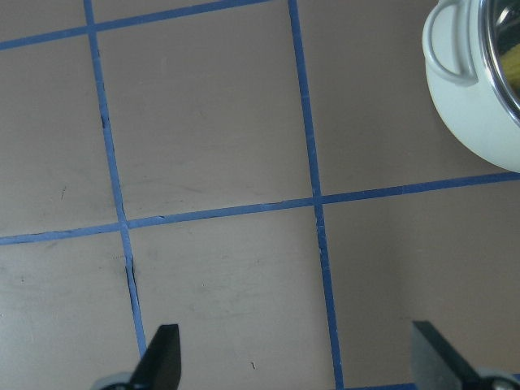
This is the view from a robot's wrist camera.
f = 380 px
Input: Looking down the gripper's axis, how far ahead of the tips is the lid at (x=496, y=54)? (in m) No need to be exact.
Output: 0.14 meters.
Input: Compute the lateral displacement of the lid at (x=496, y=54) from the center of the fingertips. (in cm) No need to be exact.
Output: Right by 16 centimeters.
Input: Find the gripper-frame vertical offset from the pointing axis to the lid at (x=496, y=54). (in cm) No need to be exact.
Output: Up by 15 centimeters.
